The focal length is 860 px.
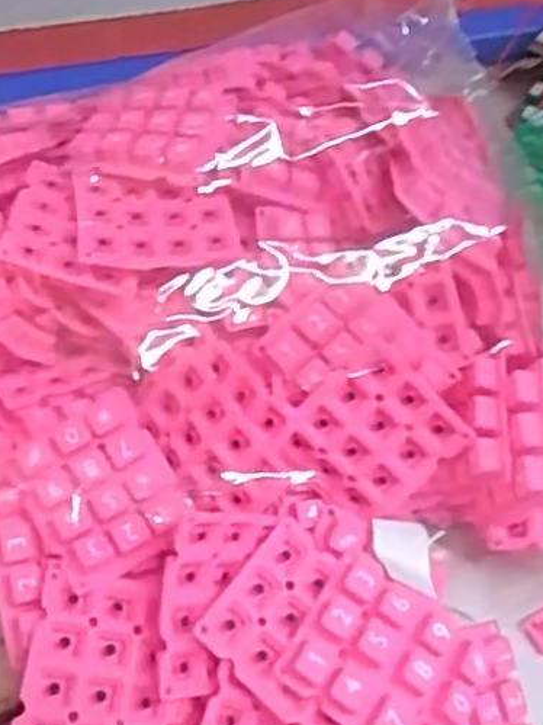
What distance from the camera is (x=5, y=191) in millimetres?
332

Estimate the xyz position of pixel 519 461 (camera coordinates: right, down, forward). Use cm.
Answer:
(8.2, 3.2, 29.1)

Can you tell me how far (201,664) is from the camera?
0.943 feet

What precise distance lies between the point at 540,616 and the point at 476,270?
131 millimetres

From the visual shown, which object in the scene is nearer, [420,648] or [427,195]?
[420,648]

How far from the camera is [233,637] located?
0.287 m

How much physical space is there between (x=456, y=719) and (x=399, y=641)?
28mm

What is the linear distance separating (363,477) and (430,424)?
0.031 meters

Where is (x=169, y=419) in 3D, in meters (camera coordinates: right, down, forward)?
(-0.037, 0.020, 0.313)

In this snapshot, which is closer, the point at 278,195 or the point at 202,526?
the point at 202,526

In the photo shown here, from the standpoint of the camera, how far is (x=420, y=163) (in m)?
0.323

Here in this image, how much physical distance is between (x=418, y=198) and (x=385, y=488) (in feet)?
0.349

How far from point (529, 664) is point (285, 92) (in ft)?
0.809

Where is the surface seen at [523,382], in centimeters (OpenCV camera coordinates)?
(8.6, 0.7, 30.1)

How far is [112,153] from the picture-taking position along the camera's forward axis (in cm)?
32.8

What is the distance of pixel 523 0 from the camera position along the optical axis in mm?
488

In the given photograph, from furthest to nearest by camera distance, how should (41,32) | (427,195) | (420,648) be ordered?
(41,32) → (427,195) → (420,648)

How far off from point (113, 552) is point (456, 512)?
12.7 cm

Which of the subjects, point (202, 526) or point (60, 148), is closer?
point (202, 526)

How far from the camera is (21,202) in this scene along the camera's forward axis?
322 mm

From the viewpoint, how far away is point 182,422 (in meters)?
0.311

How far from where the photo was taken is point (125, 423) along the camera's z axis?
0.315m

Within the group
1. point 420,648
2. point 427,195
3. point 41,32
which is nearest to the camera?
point 420,648
